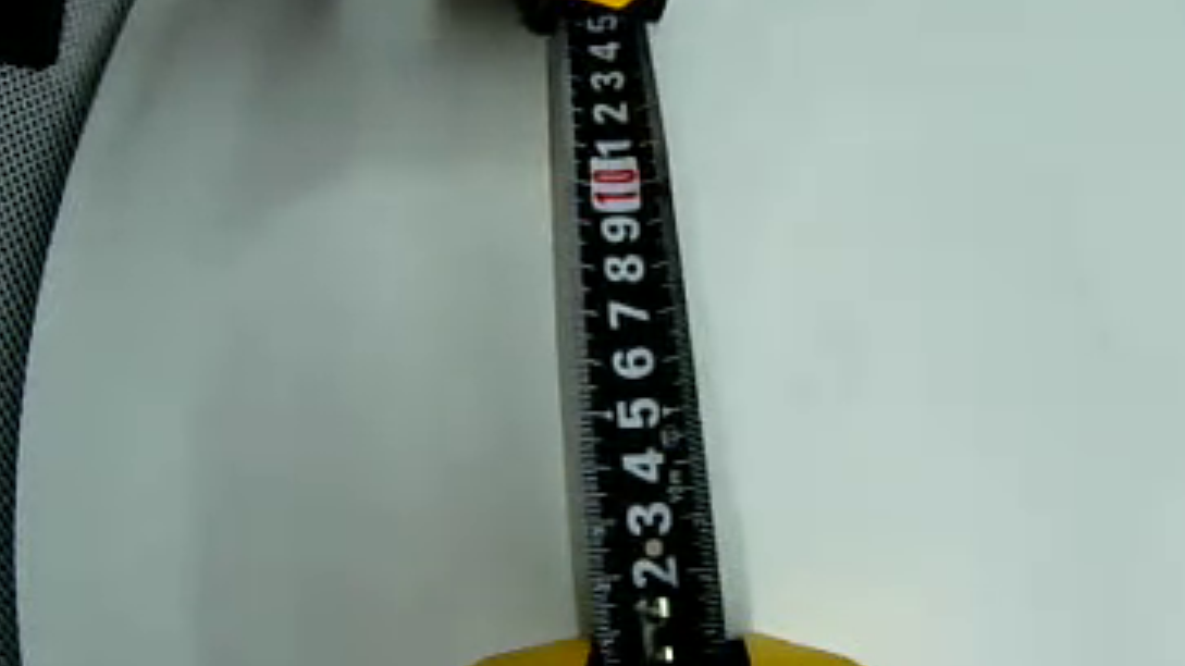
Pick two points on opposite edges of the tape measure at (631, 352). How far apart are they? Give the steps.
Actual size ≈ 2.2 cm
Edge pixels: (570, 359), (690, 347)
Size in pixels = √((690 − 570)² + (359 − 347)²) = 121 px
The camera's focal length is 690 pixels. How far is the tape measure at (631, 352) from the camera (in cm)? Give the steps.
Depth = focal length × actual size / size in pixels = 690 × 2.2 / 121 = 12.5 cm
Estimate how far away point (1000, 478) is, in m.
0.14
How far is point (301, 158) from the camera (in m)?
0.17
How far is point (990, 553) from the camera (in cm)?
13.3
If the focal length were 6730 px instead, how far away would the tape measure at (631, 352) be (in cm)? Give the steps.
Depth = focal length × actual size / size in pixels = 6730 × 2.2 / 121 = 122.4 cm
